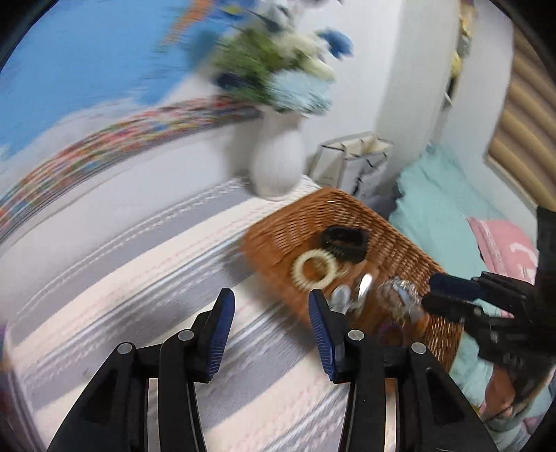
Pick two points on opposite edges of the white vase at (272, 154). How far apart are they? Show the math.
Actual size ≈ 8.5 cm
Opposite edges: (254, 150), (305, 162)
Size in the image = √((305 − 254)² + (162 − 150)²) = 52 px
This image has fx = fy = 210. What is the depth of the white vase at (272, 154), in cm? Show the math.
Depth = focal length × actual size / size in the image = 210 × 8.5 / 52 = 34.3 cm
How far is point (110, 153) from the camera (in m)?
0.215
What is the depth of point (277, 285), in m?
0.203
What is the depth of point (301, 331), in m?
0.237
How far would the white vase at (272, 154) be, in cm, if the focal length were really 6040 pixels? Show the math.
Depth = focal length × actual size / size in the image = 6040 × 8.5 / 52 = 987.3 cm
